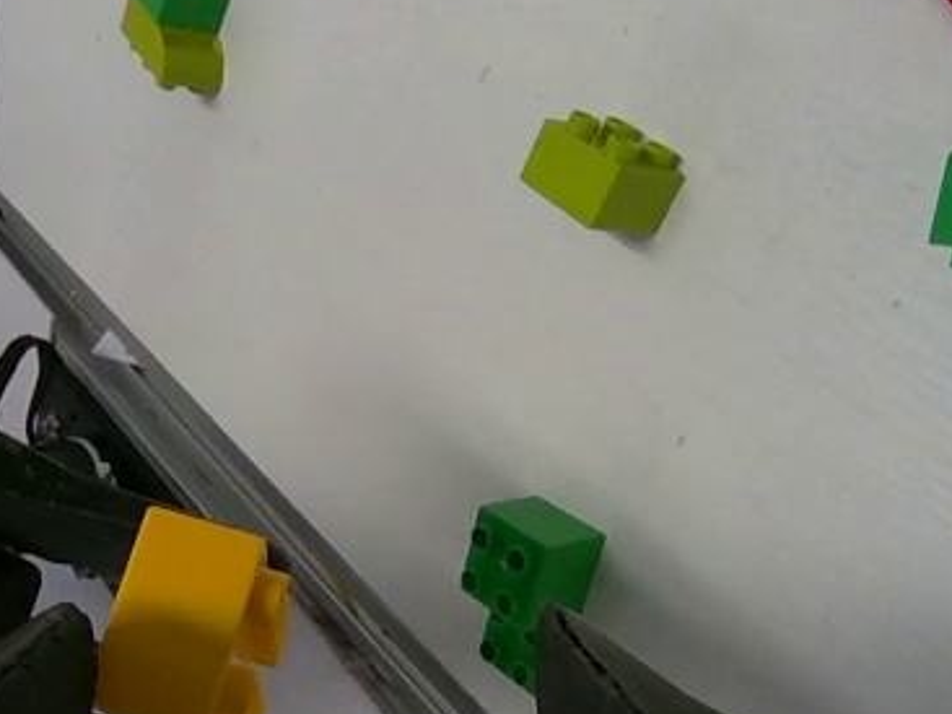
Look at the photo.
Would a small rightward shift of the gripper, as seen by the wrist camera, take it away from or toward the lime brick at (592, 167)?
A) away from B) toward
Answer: B)
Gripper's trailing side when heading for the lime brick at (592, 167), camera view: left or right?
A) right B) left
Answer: B)
